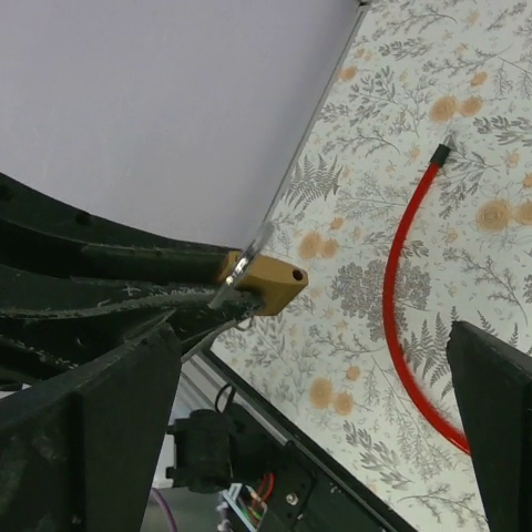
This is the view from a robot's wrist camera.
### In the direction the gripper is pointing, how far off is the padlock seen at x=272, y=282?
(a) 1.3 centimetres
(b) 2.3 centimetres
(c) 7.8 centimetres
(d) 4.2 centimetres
d

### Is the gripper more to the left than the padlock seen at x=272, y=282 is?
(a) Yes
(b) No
b

